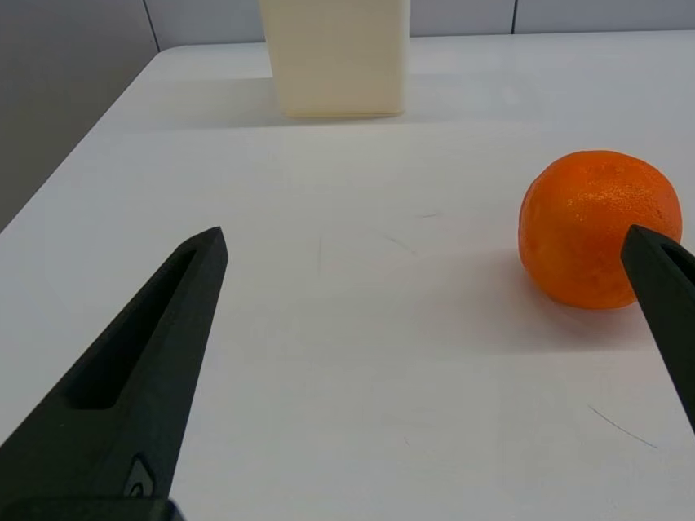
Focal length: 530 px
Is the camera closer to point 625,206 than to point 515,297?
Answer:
Yes.
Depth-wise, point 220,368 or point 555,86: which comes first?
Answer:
Closer: point 220,368
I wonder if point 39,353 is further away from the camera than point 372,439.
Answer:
Yes.
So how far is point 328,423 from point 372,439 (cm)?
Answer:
Approximately 2.1cm.
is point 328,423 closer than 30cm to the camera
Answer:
Yes.
